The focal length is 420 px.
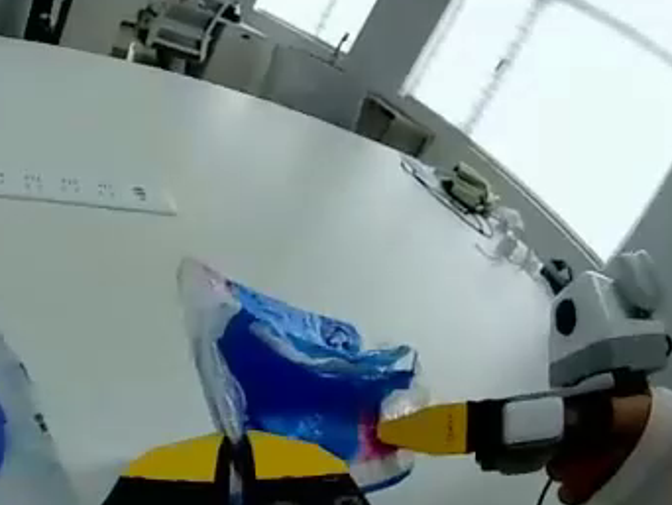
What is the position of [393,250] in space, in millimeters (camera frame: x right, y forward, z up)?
(101, 719, 3)

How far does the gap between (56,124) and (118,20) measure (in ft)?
8.89

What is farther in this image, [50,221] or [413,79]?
[413,79]

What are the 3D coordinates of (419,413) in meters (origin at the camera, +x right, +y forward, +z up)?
(0.045, 0.194, -0.078)

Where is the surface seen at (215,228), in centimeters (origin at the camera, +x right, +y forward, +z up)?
(-13.7, 46.1, 2.7)

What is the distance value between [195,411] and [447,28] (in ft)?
9.57

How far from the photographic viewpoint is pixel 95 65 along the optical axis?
675mm

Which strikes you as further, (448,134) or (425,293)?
(448,134)

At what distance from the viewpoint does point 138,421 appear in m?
0.23

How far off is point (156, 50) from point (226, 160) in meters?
2.78

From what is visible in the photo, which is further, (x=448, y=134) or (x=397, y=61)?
(x=397, y=61)

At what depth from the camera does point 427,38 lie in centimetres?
255.5

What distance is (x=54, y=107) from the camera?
468mm

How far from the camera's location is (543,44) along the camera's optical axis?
205.6cm

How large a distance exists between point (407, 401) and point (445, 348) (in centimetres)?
36.7

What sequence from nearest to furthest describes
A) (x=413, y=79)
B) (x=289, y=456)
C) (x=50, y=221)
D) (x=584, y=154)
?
(x=289, y=456) → (x=50, y=221) → (x=584, y=154) → (x=413, y=79)

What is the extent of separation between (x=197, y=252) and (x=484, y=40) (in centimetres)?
261.4

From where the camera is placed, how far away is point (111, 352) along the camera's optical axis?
10.19 inches

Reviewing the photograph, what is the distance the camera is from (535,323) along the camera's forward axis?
919 mm

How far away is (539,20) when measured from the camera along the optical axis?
205.3 cm

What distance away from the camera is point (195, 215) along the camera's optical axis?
18.05 inches

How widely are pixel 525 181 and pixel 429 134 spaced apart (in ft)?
2.18

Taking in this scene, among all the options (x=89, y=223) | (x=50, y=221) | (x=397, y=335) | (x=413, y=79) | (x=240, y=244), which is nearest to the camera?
(x=50, y=221)
